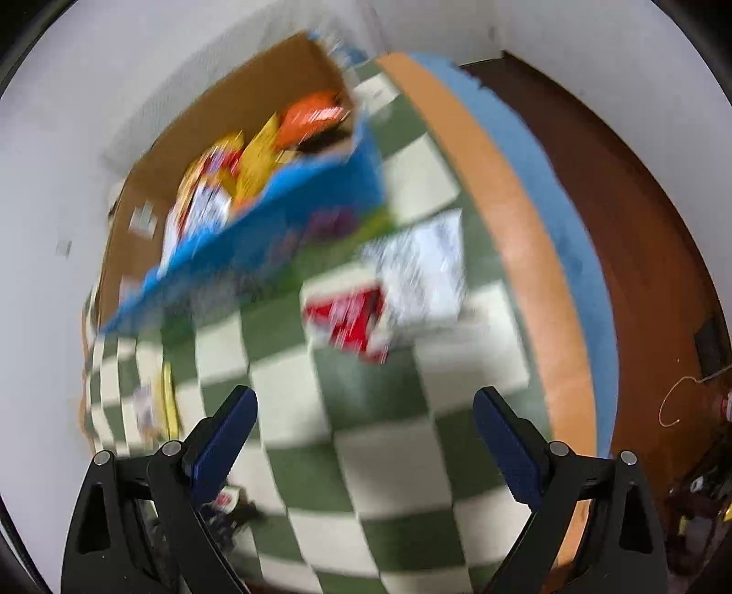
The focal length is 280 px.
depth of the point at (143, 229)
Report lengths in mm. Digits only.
304
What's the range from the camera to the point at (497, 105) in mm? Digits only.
202
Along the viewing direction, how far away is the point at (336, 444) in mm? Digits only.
203
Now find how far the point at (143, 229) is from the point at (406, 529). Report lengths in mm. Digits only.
478
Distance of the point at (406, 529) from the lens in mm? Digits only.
172
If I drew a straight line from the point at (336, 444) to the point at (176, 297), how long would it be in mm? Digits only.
172
